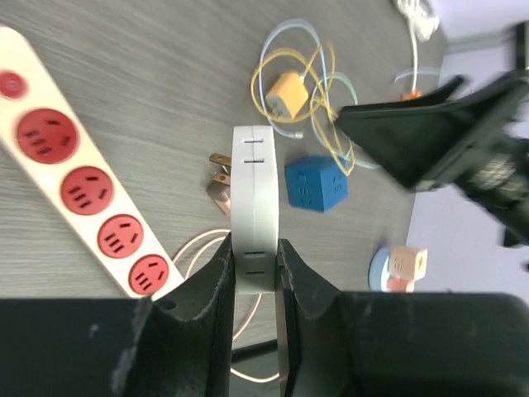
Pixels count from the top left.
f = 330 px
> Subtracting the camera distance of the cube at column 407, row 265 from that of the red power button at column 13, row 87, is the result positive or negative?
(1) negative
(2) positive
1
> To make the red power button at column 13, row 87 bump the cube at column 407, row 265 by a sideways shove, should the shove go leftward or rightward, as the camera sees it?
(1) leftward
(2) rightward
2
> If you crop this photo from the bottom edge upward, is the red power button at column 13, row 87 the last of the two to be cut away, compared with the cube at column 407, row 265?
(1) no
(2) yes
2
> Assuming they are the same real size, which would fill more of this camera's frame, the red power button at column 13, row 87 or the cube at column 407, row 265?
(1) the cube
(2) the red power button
2
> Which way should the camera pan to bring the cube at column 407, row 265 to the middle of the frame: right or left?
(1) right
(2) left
1
